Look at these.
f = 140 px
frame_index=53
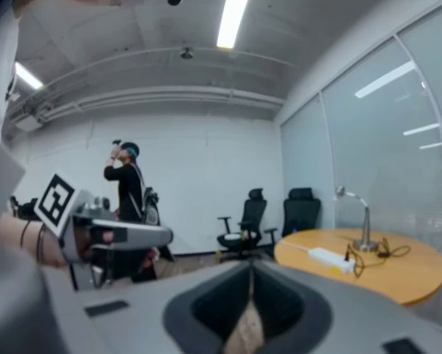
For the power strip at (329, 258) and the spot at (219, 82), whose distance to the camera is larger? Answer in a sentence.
The farther one is the spot at (219, 82).
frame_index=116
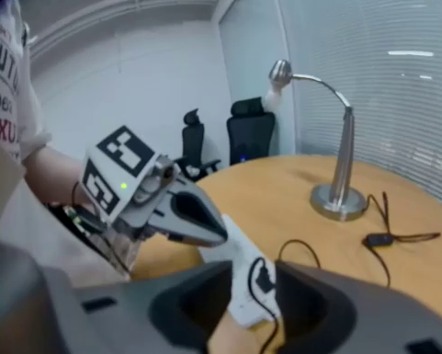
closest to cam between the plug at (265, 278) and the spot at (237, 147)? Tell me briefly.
The plug at (265, 278), I think.
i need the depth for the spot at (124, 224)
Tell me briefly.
Close to 0.14 m.
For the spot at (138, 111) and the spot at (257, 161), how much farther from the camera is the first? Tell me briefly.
About 0.98 m further away.
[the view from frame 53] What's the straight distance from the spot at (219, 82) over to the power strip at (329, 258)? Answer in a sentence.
I get 3.14 m.
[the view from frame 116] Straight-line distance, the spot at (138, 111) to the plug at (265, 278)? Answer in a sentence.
They're about 2.23 m apart.
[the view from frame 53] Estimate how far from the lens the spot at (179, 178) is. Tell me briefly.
2.45 m from the camera.
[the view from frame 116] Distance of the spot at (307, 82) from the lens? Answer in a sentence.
It's about 0.70 m away.
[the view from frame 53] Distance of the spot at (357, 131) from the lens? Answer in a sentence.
It's roughly 0.89 m from the lens.
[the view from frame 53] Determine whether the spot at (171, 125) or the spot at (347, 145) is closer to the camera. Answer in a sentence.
The spot at (347, 145) is nearer.
